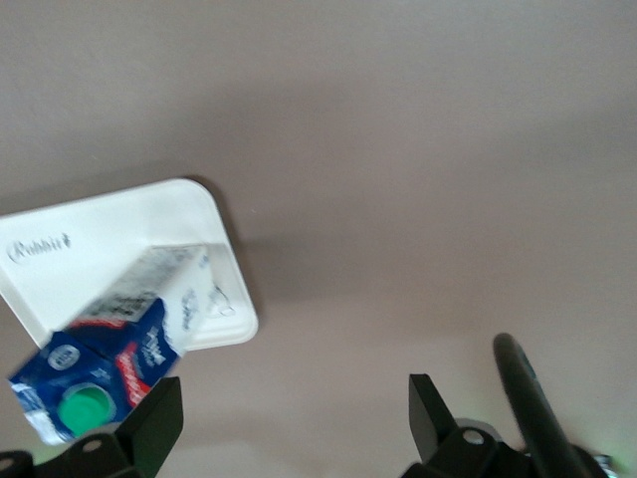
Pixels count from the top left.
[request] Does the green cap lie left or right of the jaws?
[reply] Left
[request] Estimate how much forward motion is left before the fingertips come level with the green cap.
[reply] Roughly 10.2 centimeters
